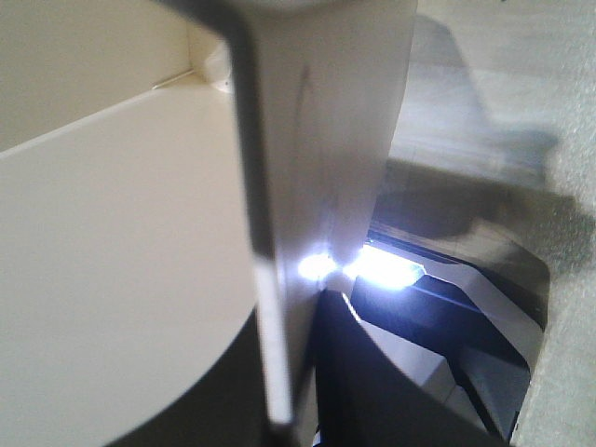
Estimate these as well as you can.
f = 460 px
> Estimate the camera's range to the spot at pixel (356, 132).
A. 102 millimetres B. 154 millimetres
B
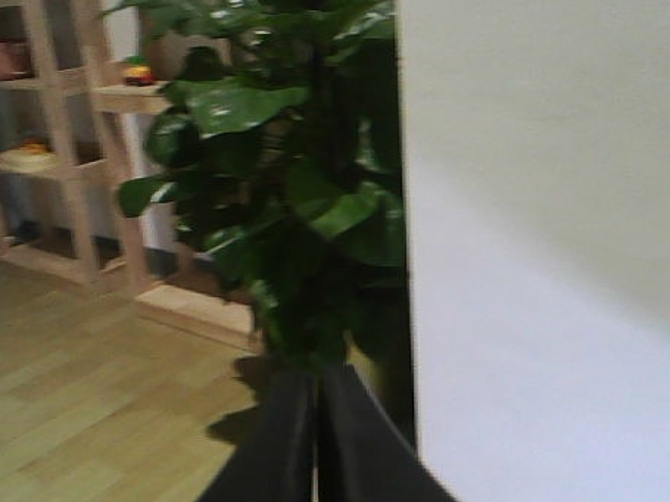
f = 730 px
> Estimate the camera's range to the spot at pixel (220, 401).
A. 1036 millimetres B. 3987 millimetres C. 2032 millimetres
C
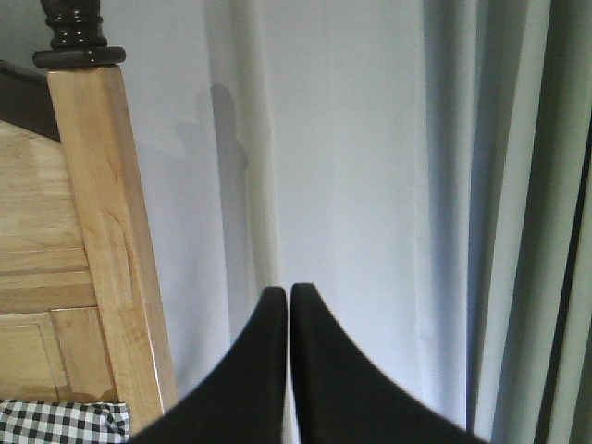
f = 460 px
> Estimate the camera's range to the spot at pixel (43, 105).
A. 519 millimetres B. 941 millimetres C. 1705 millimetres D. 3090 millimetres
A
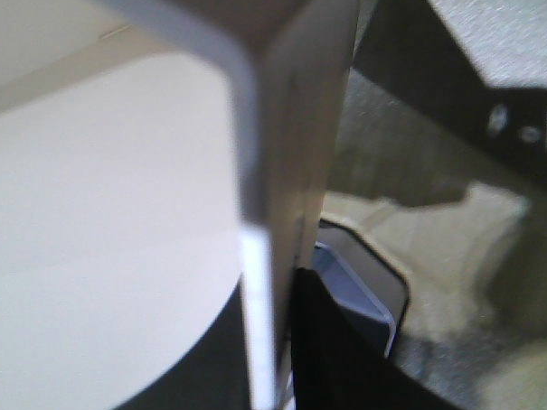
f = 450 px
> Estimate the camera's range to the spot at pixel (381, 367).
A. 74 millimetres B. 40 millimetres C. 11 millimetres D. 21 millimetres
A
